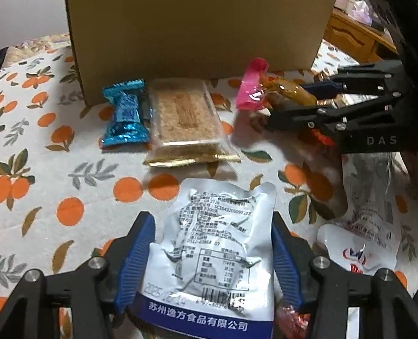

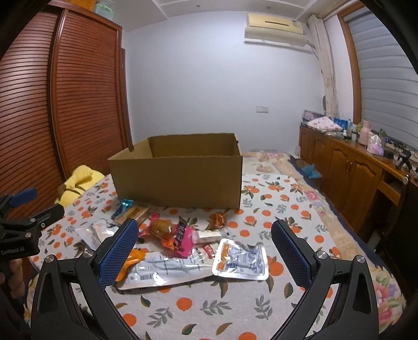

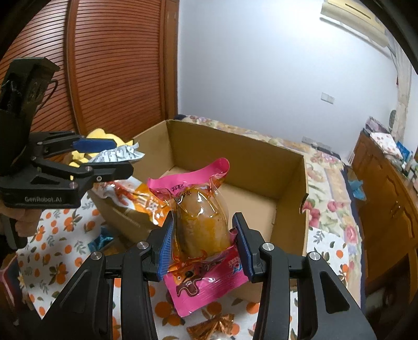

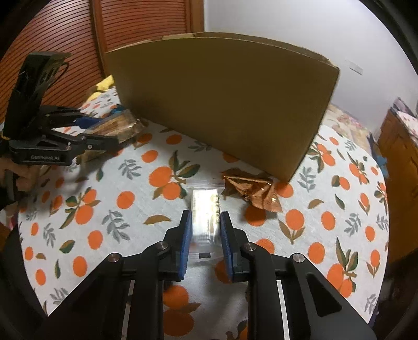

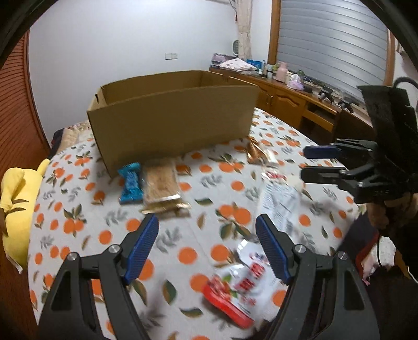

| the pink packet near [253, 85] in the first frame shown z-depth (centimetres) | 18.7 |
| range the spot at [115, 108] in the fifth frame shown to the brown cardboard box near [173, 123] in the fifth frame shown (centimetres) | 9.3 |
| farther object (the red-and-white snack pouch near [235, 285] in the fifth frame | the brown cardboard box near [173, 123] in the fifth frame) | brown cardboard box |
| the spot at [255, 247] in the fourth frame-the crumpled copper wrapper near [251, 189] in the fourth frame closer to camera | spot at [255, 247] in the fourth frame |
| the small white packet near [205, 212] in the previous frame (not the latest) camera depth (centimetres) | 11.9 |
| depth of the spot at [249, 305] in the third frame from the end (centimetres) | 16.8 |
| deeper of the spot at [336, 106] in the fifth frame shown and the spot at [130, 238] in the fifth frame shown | spot at [336, 106] in the fifth frame shown |
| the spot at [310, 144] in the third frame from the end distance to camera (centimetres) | 171.6 |
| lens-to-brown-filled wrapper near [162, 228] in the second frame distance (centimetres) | 25.7 |
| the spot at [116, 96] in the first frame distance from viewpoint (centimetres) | 17.5 |
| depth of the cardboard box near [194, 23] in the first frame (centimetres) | 17.6 |
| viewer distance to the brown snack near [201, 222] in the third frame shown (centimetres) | 9.3 |
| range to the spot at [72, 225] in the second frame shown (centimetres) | 28.4 |
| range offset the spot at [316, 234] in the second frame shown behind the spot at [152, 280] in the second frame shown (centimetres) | 6.3 |
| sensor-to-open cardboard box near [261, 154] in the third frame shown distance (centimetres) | 29.5 |
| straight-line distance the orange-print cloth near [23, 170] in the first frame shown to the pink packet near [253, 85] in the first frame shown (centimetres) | 20.5 |
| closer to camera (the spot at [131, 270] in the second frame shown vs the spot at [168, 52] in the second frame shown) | spot at [131, 270] in the second frame shown |
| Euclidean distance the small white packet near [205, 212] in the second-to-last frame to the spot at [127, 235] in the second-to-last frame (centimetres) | 7.5 |
